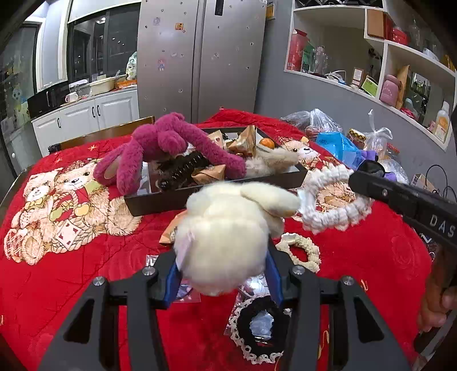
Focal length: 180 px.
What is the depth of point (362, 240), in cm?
22.3
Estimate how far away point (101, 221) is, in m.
0.216
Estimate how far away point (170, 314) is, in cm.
14.0
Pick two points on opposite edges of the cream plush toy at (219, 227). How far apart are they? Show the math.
Physical span ≈ 5.1 cm
Opposite edges: (186, 209), (266, 254)
Span in the image = √((266 − 186)² + (254 − 209)²) = 92 px
